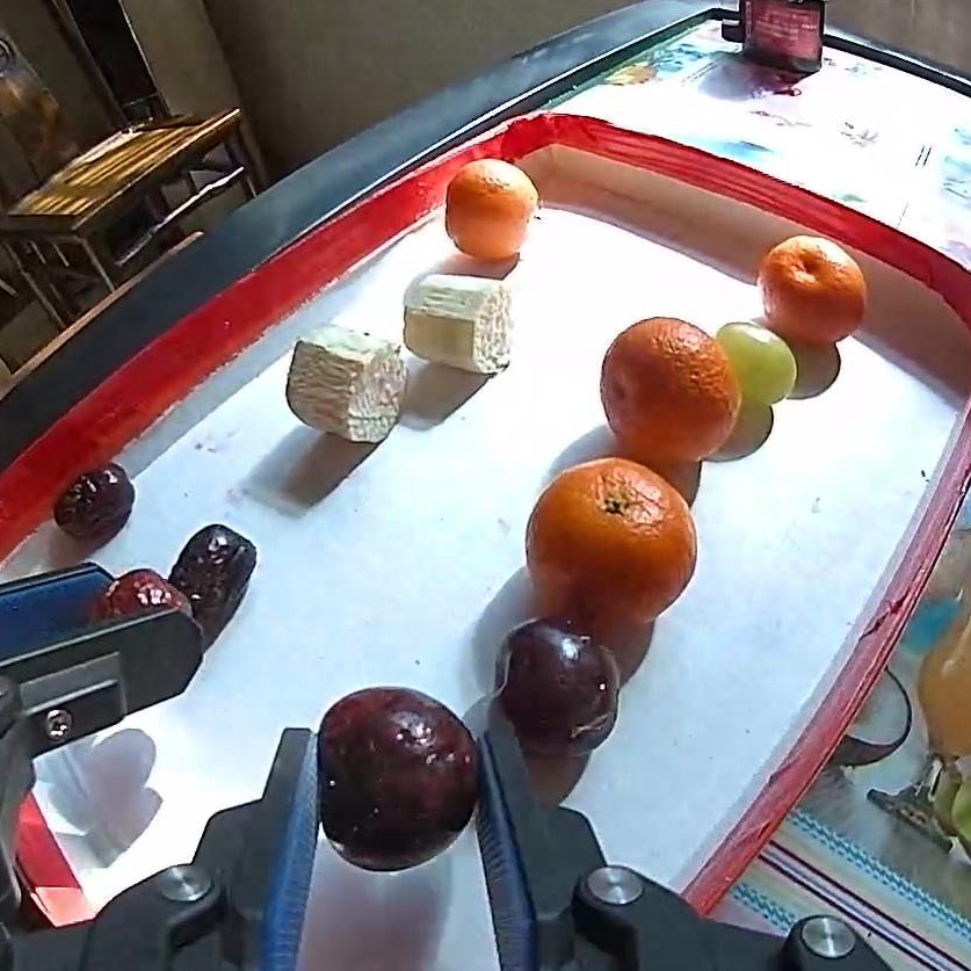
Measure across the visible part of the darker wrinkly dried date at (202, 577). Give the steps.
Physical size ≈ 1.9 cm
Opposite edges: (175, 563), (241, 597)
Apparent size = √((241 − 175)² + (597 − 563)²) = 74 px
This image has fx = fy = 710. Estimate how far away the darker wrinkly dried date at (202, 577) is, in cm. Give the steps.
Depth = focal length × physical size ÷ apparent size = 710 × 1.9 ÷ 74 = 18.2 cm
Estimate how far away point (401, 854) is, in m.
0.110
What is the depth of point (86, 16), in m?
1.124
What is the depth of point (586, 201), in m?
0.251
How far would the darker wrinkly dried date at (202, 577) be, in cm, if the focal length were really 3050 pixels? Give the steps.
Depth = focal length × physical size ÷ apparent size = 3050 × 1.9 ÷ 74 = 78.3 cm
